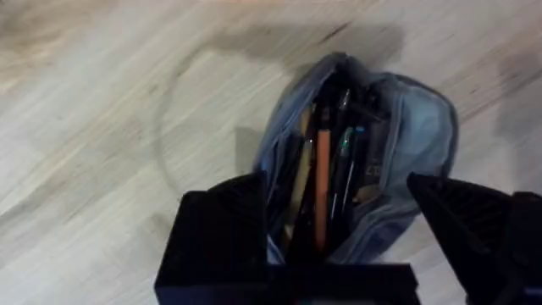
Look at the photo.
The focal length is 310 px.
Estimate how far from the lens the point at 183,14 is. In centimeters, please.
~28.1 cm.
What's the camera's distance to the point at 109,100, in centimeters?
~30.1 cm.
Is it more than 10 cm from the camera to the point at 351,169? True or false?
True.
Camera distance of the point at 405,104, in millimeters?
~236 mm.
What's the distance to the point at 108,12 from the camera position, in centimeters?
~28.4 cm.
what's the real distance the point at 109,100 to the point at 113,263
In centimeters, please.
~17.6 cm.
